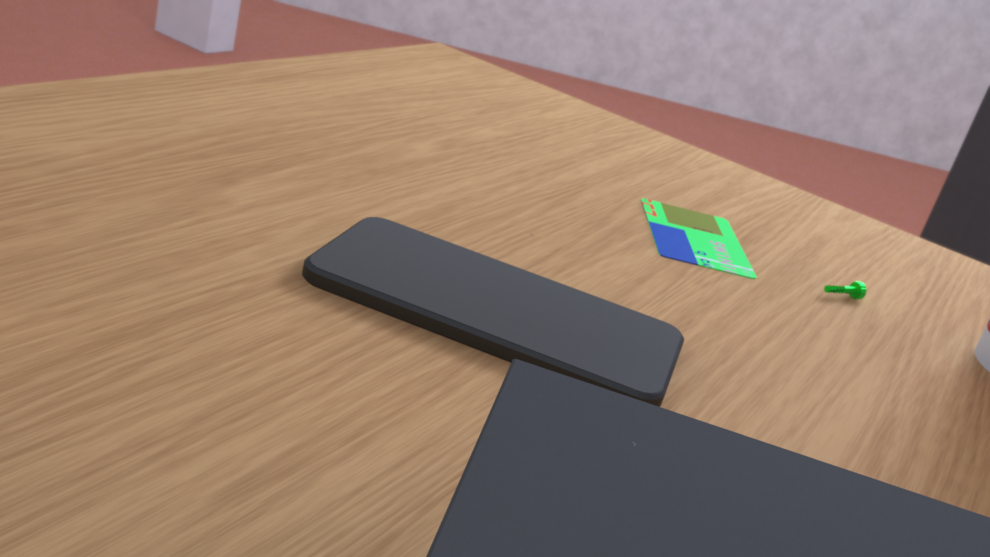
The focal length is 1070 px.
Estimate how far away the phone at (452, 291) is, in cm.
43.7
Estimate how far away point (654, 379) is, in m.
0.410
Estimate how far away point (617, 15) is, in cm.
377.2
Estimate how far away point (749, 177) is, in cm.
74.0
